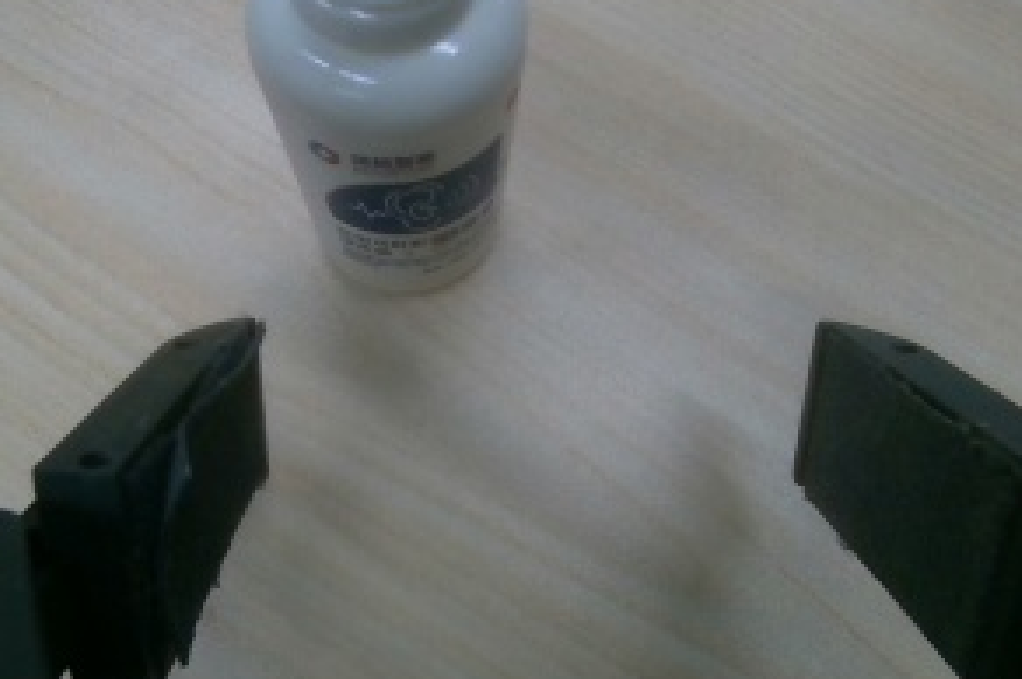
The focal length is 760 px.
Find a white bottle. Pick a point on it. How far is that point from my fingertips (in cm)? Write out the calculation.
Where the fingertips would meet: at (520, 355), depth ≈ 11.2 cm
White bottle: at (393, 103), depth ≈ 7.5 cm
Ahead = object depth − fingertip depth = 7.5 − 11.2 = -3.7 cm
Right of the fingertips ≈ -1.5 cm
Down from the fingertips ≈ -2.7 cm
Total distance = √(ahead² + right² + down²) = √((-3.7)² + (-1.5)² + (-2.7)²) = 4.8 cm
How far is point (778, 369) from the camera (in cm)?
12.2
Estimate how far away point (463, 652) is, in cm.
10.8
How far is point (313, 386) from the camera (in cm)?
12.0
